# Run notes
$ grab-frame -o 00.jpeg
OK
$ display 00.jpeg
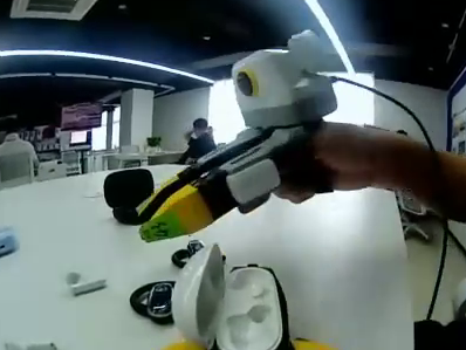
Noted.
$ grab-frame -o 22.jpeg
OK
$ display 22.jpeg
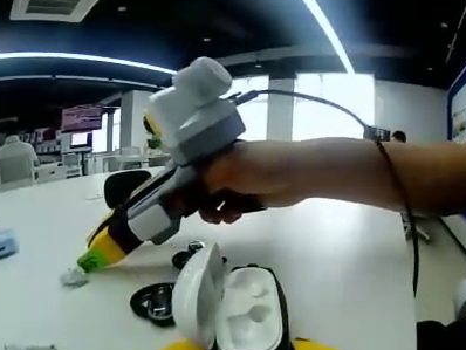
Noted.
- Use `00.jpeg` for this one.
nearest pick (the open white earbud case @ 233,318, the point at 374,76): The open white earbud case @ 233,318.
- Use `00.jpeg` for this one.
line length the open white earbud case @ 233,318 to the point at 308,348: 3.4 cm.
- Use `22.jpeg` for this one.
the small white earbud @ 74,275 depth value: 16.9 cm.
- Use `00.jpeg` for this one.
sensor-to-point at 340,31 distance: 297.1 cm.
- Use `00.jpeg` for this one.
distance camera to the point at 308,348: 7.8 cm.
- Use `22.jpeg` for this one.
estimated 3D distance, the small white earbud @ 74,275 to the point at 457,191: 38.1 cm.
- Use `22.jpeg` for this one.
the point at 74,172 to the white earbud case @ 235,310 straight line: 408.7 cm.
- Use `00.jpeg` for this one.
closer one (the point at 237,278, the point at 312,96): The point at 237,278.
